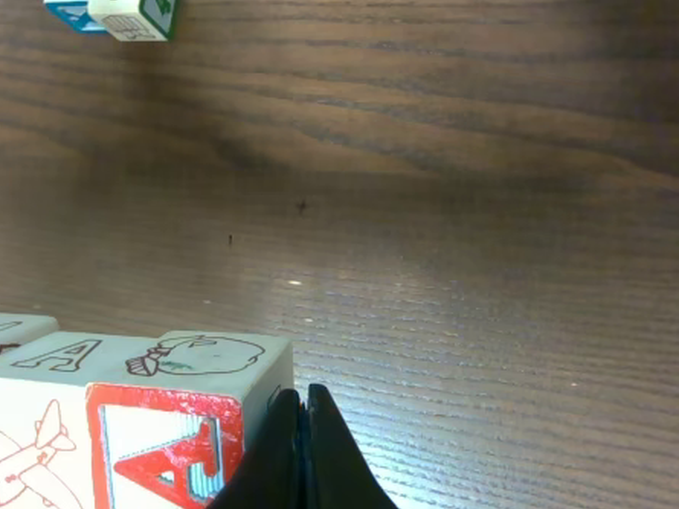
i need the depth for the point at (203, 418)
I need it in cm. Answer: 7.8 cm, roughly.
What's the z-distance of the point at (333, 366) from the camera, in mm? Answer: I'd say 214 mm.
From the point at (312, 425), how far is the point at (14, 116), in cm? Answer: Around 28.3 cm, point to point.
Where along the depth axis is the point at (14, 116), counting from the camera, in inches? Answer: About 10.4 in from the camera.
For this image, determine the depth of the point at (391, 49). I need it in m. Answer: Roughly 0.224 m from the viewpoint.
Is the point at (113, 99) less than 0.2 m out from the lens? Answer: no
